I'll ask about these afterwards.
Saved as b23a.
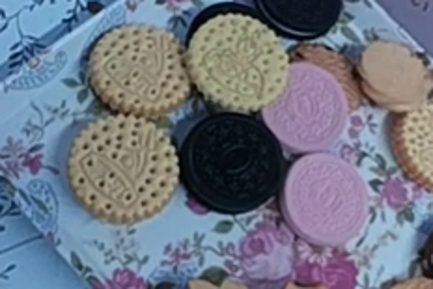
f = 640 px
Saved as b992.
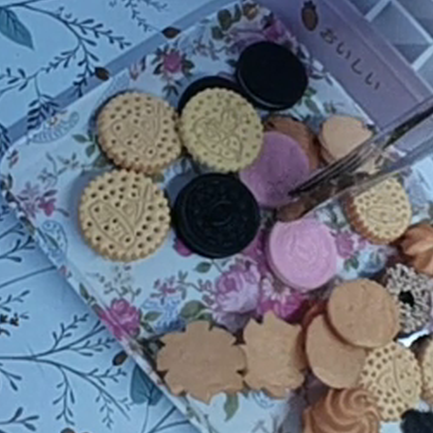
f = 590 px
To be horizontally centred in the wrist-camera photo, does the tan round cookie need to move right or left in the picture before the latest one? right
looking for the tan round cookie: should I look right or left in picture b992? left
